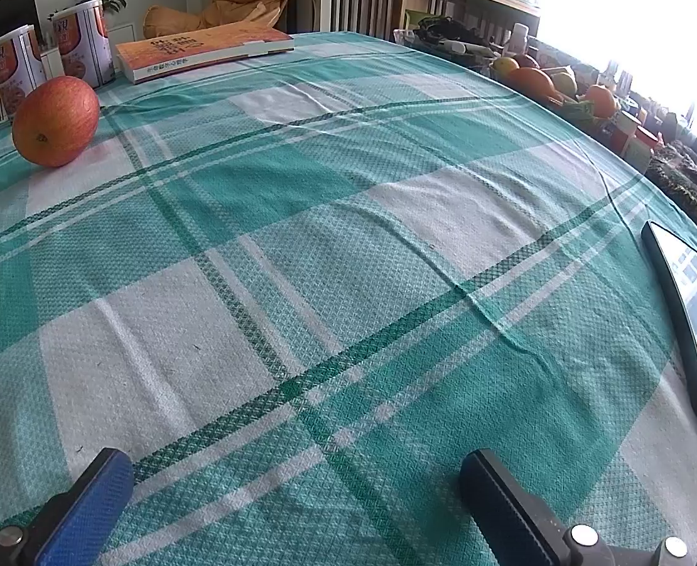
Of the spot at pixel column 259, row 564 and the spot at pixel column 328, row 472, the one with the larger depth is the spot at pixel column 328, row 472.
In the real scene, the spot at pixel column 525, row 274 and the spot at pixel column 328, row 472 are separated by 12.9 cm, point to point.
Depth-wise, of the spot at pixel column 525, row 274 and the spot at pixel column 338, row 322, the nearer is the spot at pixel column 338, row 322.
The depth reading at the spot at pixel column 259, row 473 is 9.8 cm.
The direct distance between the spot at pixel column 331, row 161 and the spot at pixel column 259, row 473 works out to 17.9 cm.
